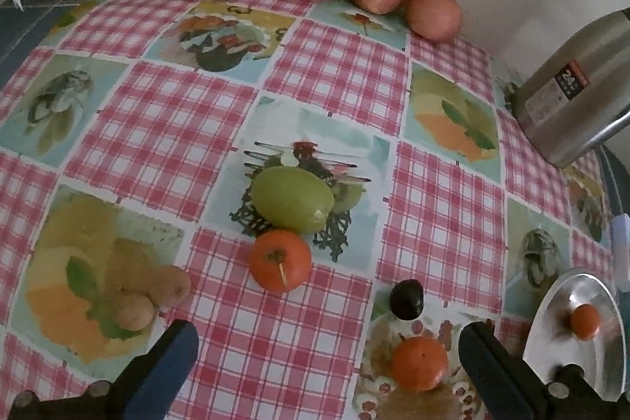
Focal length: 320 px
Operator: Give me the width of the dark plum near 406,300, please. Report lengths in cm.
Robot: ~2.3 centimetres
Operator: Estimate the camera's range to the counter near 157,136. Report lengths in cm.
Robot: ~20.3 centimetres
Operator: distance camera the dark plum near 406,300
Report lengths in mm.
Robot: ~192 millimetres
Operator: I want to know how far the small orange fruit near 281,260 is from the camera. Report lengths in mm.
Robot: ~168 millimetres
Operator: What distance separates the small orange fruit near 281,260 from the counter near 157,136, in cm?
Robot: ~13.8 centimetres
